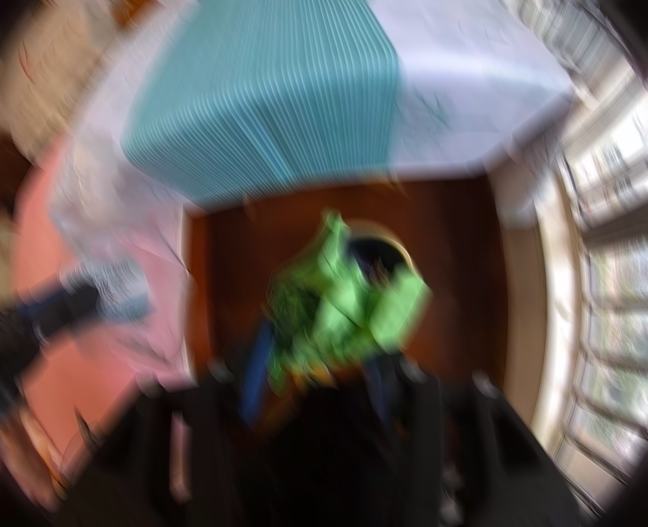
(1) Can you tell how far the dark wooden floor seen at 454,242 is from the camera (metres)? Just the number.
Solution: 0.672
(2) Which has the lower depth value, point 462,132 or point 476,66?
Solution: point 476,66
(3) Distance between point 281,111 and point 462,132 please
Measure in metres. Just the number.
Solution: 0.131
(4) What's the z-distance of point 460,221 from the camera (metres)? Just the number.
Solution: 0.675
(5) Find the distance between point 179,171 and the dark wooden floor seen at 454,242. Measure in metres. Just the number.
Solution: 0.727
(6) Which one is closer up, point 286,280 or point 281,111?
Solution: point 286,280
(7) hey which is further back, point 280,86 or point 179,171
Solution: point 179,171
